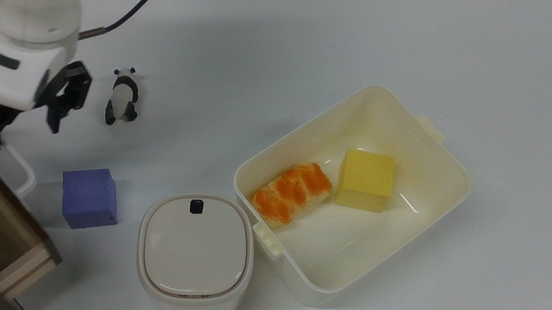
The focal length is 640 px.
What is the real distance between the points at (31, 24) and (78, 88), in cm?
17.9
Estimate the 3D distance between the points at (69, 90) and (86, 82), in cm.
4.8
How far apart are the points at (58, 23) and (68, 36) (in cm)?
2.3
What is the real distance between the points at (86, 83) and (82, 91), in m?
0.01
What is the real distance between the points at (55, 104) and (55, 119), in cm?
4.3
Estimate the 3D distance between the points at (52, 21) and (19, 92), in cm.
6.9
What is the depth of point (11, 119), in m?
0.69
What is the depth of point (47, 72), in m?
0.58
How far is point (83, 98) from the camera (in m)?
0.74
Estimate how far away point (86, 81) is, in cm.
71.2
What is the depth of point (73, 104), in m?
0.74
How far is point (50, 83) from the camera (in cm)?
63.5
